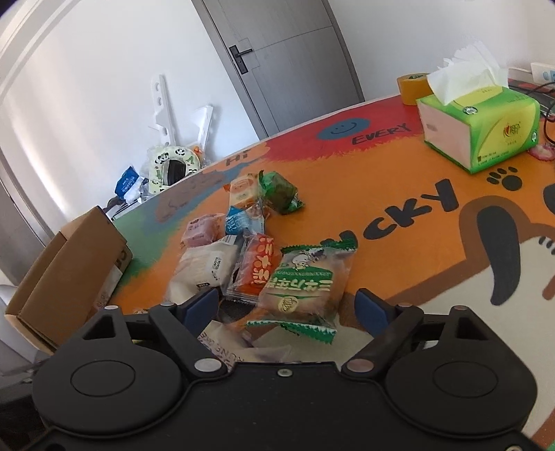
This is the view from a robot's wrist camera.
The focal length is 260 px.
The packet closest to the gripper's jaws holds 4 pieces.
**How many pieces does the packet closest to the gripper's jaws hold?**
4 pieces

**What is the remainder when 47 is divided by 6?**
5

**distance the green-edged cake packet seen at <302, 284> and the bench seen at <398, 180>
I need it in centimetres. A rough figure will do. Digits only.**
15

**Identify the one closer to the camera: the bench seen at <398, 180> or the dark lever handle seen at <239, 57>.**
bench

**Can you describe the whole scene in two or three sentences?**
Several wrapped snack packets lie together on a colourful painted table, with the black gripper's jaws in front of them. A tissue box stands on the right and an open cardboard box is on the left. Pale walls and a grey door are in the background.

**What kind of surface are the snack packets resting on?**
They are resting on a tabletop painted with colourful designs.

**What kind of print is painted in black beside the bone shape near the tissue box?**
A paw print

